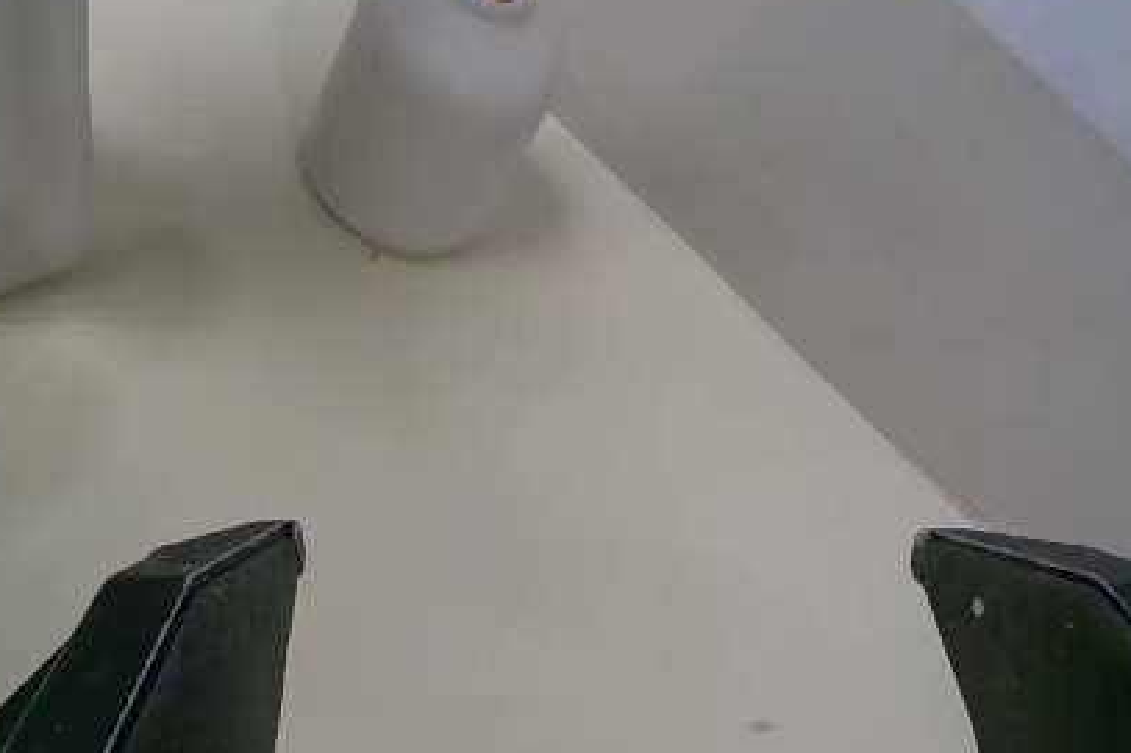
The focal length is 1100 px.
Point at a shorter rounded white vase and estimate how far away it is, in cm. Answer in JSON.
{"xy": [443, 76], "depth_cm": 35.5}
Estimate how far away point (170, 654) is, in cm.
6.9
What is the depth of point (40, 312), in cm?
34.6
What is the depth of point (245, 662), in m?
0.085
